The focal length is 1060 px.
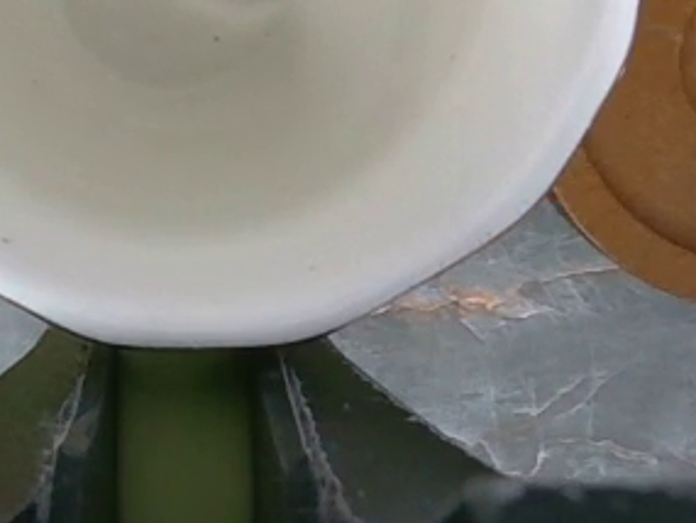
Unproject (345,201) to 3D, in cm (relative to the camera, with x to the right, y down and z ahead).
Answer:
(-0.1, -0.6, 10.4)

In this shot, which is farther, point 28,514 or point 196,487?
point 196,487

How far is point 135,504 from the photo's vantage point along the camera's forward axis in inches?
4.26

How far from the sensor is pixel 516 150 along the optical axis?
10.0 centimetres

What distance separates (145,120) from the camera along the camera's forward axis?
117 mm

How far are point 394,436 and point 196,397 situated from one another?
0.029 meters

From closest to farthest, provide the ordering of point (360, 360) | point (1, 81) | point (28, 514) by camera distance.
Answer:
point (28, 514) < point (1, 81) < point (360, 360)

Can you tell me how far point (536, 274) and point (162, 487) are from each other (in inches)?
6.02

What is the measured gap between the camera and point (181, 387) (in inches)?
4.35

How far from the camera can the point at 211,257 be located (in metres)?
0.101

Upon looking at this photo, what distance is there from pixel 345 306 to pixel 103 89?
40 mm

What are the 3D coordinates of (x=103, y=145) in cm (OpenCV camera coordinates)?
(-2.7, -1.3, 11.2)

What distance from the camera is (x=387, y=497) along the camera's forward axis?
0.239ft

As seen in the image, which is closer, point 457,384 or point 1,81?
point 1,81

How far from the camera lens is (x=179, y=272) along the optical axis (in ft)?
0.328

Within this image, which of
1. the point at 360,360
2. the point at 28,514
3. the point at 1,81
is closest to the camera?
the point at 28,514

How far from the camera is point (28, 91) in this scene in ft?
0.360

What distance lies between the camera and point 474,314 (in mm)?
249

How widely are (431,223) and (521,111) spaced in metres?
0.013

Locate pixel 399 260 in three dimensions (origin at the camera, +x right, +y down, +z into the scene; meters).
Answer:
(0.004, 0.000, 0.100)

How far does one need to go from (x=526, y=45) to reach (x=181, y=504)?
57 millimetres

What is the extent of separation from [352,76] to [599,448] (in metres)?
0.168

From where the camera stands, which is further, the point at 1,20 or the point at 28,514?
the point at 1,20
